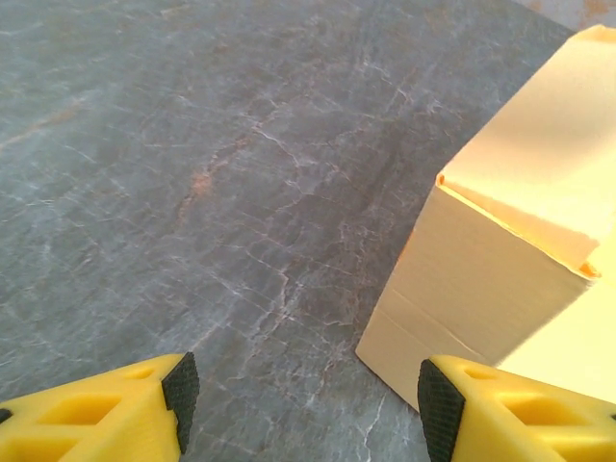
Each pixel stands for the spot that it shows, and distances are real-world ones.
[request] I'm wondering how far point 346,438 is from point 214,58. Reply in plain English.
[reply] The distance separating point 214,58 and point 346,438 is roughly 28.0 centimeters.
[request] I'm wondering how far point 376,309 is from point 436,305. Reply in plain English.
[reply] The distance separating point 436,305 and point 376,309 is roughly 2.8 centimeters.
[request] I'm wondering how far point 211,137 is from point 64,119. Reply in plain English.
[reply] The distance separating point 64,119 and point 211,137 is roughly 8.8 centimeters.
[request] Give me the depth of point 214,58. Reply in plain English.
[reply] The distance from the camera to point 214,58 is 29.9 centimeters.
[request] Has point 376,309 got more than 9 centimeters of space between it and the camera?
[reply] Yes
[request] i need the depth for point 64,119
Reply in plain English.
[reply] Point 64,119 lies at roughly 22.7 centimeters from the camera.
